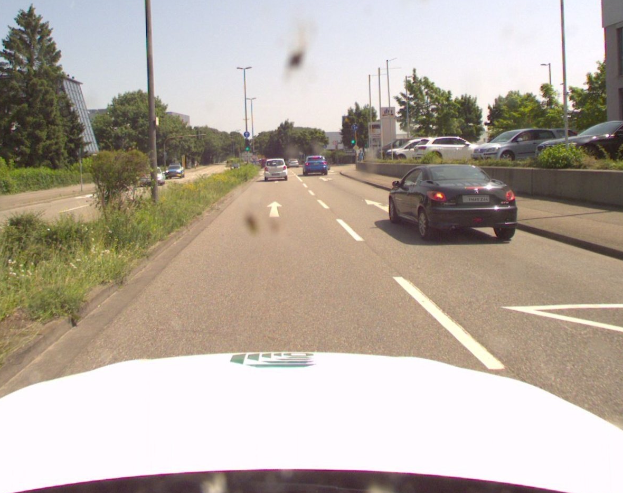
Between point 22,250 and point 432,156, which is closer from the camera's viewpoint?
point 22,250

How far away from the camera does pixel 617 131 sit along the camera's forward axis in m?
16.0

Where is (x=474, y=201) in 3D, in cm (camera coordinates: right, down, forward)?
(268, -78, 886)

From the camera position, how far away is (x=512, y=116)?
52512 millimetres

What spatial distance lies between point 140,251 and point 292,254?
7.78ft

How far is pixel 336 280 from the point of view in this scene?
662 centimetres

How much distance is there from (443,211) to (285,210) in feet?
23.2

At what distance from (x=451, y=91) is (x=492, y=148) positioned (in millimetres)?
29712

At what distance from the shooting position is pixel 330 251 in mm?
8707

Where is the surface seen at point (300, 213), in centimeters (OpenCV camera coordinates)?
(-38, -95, 1440)

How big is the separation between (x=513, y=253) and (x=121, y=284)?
588cm

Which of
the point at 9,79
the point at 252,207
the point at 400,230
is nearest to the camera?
the point at 400,230

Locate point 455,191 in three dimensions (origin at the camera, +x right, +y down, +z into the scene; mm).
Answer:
(2381, -962, 8876)

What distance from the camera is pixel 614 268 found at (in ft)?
24.2

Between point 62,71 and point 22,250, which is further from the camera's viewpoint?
point 62,71

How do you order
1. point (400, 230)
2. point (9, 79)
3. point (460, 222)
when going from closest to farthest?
point (460, 222) → point (400, 230) → point (9, 79)

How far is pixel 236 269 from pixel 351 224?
505cm

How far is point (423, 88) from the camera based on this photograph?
5028cm

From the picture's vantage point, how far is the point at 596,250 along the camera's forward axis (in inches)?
341

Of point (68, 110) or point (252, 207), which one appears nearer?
point (252, 207)

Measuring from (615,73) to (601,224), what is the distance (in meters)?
21.8

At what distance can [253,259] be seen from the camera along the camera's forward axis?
7962 millimetres

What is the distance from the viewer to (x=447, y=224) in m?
8.91
